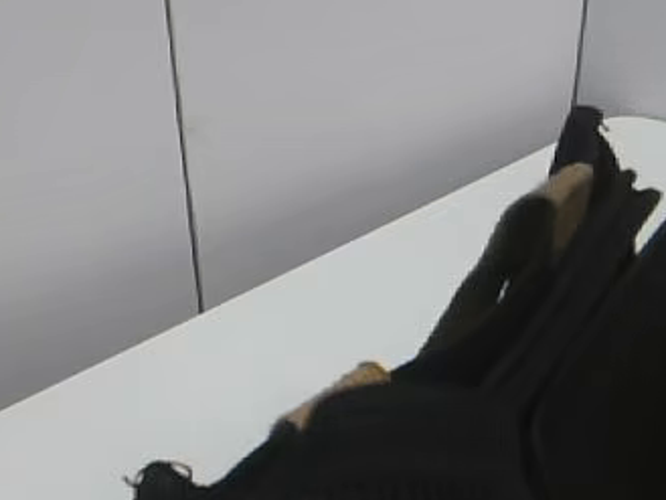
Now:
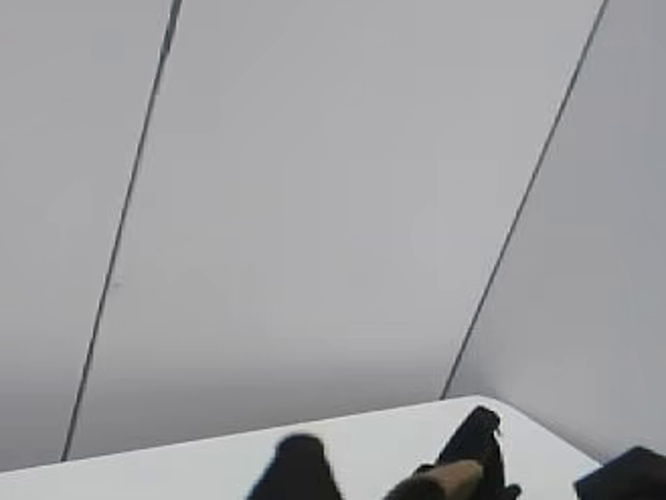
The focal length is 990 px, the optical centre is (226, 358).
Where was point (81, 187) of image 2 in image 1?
[120, 38]
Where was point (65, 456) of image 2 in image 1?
[200, 312]
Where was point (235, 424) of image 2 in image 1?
[358, 230]
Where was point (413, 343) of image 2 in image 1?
[522, 86]
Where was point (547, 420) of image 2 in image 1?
out of view
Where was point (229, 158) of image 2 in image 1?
out of view
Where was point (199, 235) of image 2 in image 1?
[257, 48]
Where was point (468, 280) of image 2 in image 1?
out of view
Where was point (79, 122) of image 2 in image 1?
out of view
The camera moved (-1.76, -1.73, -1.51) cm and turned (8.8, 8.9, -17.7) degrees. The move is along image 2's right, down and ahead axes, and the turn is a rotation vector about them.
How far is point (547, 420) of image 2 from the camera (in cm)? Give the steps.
Same point in image 1: out of view, so can't triangulate
Depth by eye ≈ 89.0 cm
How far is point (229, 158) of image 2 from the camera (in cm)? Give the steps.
Same point in image 1: out of view, so can't triangulate
Depth by eye ≈ 66.9 cm
